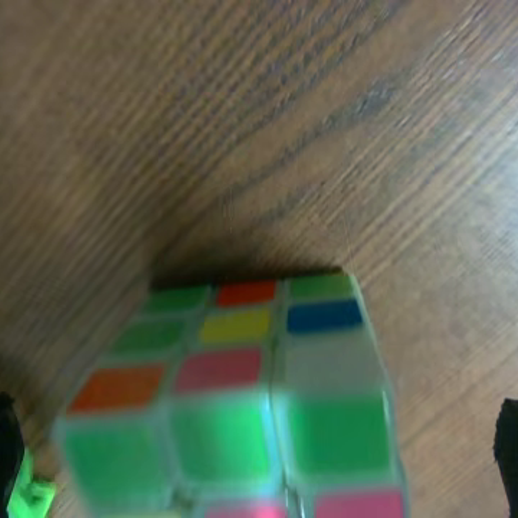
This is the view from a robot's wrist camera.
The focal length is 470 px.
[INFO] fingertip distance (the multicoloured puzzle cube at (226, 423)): 2.0 cm.
